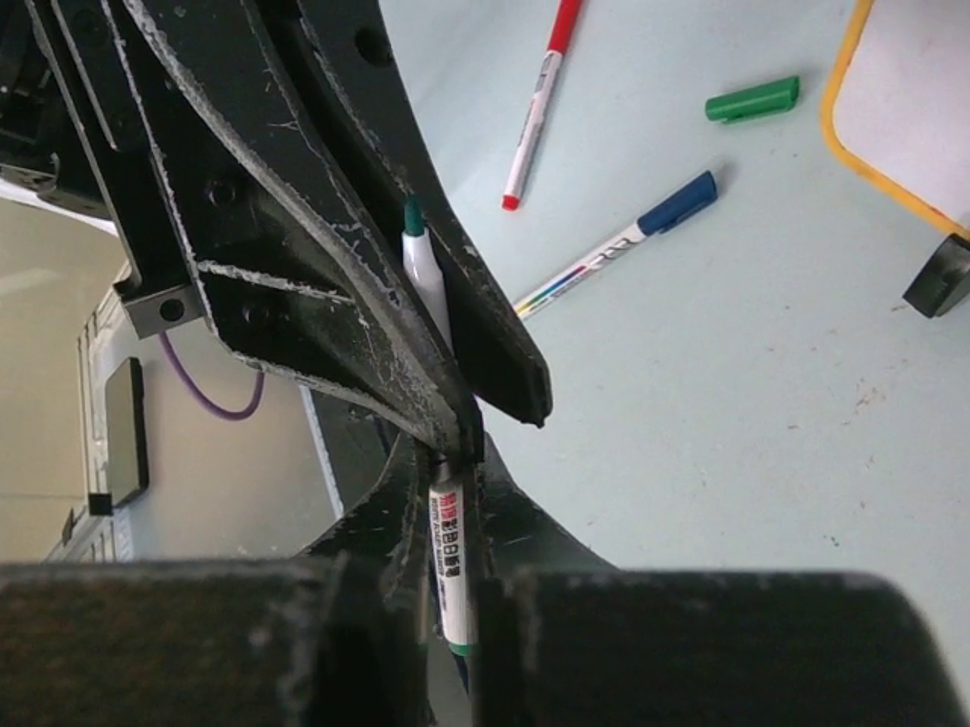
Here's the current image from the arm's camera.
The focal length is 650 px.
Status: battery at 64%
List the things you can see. Gripper, markers, green cap, yellow-edged white board, black object, purple cable
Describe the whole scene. Worn black gripper parts hold a white marker with a green tip over a pale tabletop. A red marker, a blue marker and a loose green cap lie on the table, near a white item with a yellow edge and a small black object. On the left, beyond the table, there is a purple cable and a beige area.
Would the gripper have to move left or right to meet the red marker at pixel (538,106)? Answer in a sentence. Measured against the claw, the red marker at pixel (538,106) lies right.
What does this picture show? A black robot gripper holds an uncapped green marker above a pale table with other markers on it.
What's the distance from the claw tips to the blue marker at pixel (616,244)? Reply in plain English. Straight-line range from the fingertips to the blue marker at pixel (616,244): 23.1 cm.
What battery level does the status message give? 64%
